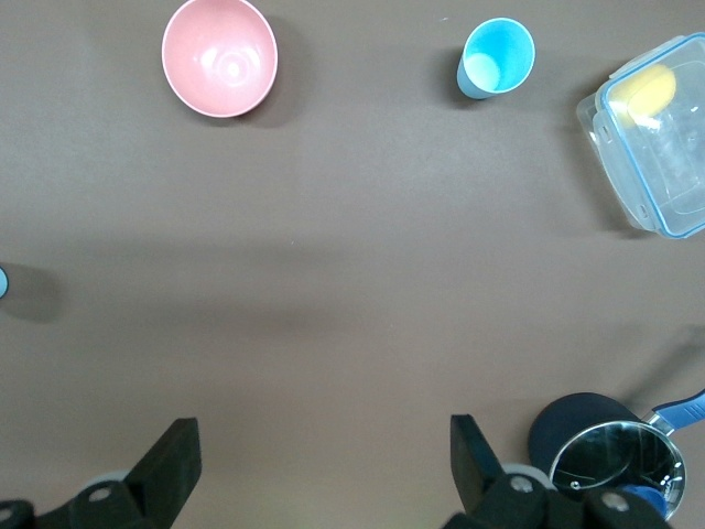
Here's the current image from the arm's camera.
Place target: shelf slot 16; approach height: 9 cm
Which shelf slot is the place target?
The place target is shelf slot 16.

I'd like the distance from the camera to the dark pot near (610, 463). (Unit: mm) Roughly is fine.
571 mm

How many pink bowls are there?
There is one pink bowl.

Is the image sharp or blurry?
Mostly sharp

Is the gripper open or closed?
Open

